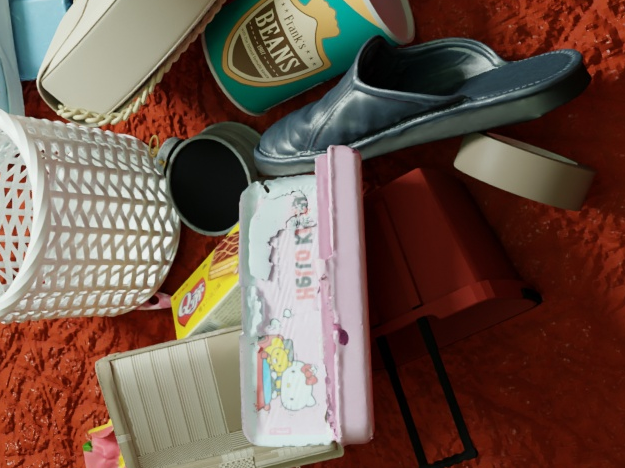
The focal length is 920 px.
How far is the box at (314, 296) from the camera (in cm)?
64.9
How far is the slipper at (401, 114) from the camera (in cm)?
69.1
